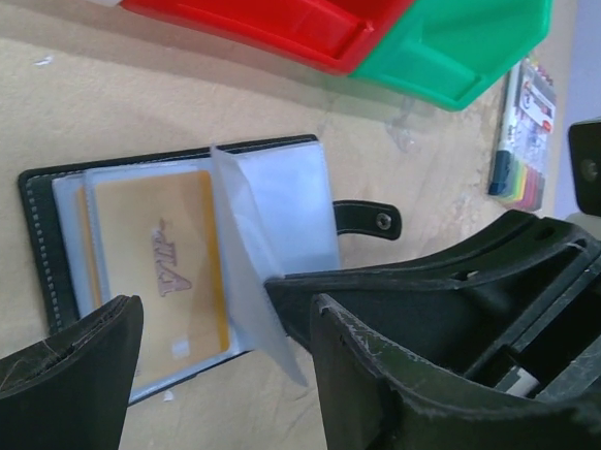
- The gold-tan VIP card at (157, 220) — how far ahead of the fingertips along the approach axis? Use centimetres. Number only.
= 4.9
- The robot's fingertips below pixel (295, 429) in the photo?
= no
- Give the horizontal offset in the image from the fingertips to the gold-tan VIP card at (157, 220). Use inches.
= 1.2 to the left
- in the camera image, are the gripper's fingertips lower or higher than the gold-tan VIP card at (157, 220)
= lower
